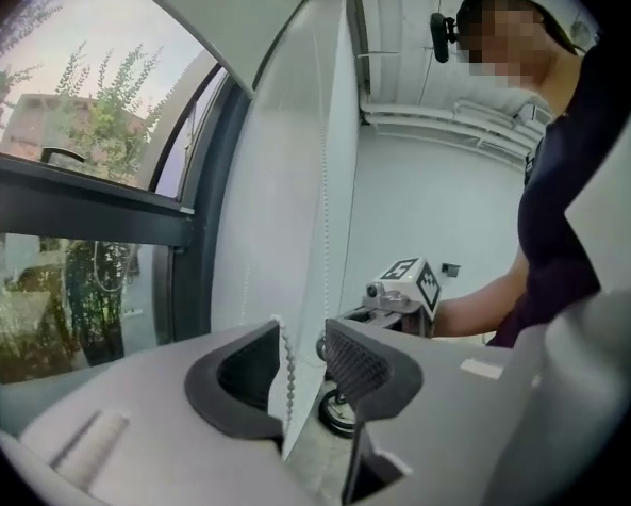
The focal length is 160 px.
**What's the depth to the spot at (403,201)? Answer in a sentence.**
The spot at (403,201) sits 1.617 metres from the camera.

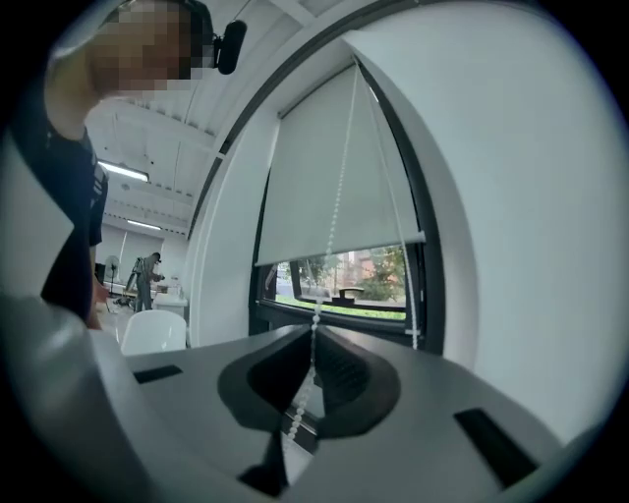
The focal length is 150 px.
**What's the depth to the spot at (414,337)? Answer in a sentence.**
The spot at (414,337) sits 0.265 metres from the camera.

